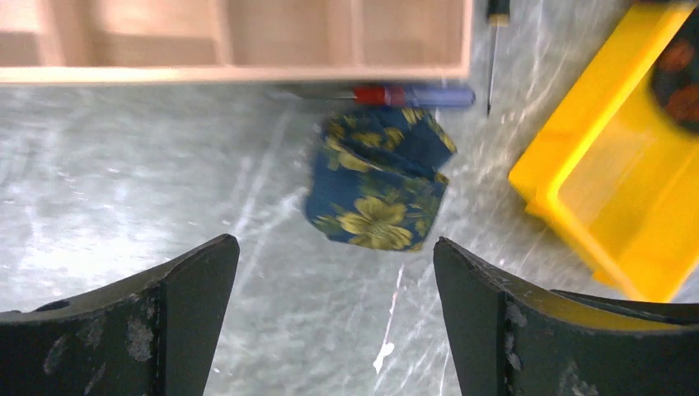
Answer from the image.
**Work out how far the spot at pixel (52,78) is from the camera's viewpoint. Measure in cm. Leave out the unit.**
16.2

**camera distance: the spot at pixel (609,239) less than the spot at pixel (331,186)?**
No

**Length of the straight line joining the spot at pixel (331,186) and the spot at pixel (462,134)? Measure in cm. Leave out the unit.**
15.0

